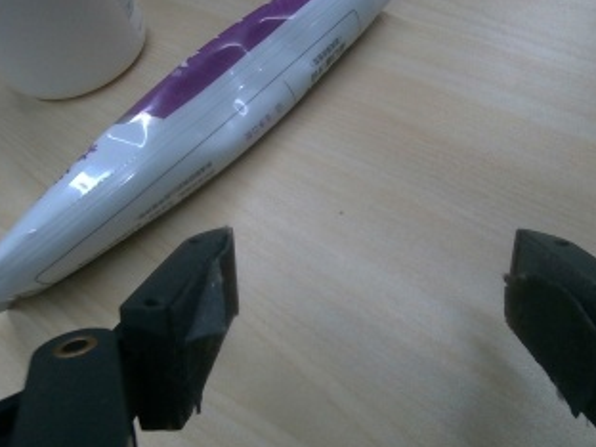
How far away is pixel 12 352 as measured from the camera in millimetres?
141

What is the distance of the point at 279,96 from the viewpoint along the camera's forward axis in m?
0.157

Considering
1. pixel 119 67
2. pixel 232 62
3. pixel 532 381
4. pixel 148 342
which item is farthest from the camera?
pixel 119 67

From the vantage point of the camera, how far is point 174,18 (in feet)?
0.730

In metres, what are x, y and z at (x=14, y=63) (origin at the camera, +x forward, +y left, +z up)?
(0.183, 0.118, 0.067)

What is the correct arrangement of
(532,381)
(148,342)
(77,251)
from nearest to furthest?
(148,342), (532,381), (77,251)

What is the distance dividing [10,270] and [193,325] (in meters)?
0.075

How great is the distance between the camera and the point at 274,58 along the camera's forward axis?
155mm

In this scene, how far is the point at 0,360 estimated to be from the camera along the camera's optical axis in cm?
14.1

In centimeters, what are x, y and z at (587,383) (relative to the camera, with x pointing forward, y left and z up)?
(6.5, -4.8, -2.7)

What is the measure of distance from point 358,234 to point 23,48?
15.4cm

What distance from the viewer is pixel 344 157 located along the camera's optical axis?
15.6cm

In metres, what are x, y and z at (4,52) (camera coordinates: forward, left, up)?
(0.178, 0.118, 0.069)

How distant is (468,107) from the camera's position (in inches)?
6.19

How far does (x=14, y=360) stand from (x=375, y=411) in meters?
0.115

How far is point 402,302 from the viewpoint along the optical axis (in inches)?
4.91

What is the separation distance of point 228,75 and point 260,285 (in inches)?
2.95

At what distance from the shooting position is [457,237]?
0.432 ft

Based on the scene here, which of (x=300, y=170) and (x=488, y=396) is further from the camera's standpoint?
(x=300, y=170)

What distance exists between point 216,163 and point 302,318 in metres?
0.062

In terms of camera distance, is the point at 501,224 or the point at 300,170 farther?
the point at 300,170

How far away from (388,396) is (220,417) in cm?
4.8

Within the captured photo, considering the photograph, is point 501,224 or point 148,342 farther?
point 501,224
